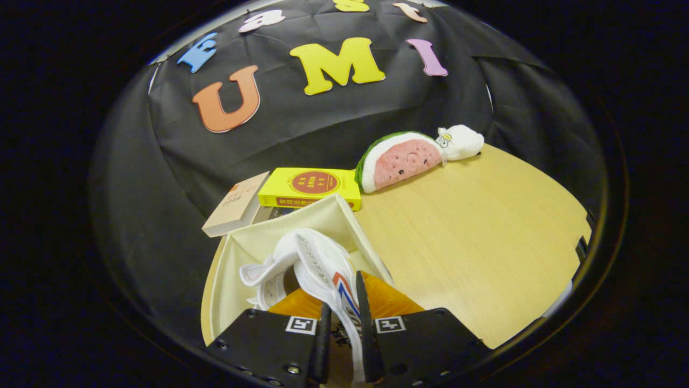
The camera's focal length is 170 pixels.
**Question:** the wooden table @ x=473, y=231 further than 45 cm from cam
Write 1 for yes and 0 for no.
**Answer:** 0

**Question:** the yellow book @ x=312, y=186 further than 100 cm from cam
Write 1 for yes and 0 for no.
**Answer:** 0

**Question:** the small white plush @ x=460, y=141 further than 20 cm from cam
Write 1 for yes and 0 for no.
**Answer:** 1

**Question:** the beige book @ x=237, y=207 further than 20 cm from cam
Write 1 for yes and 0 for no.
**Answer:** 1

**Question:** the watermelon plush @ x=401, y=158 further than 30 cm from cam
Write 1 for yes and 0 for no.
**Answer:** 1

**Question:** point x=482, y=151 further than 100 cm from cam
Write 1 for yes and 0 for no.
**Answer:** 0

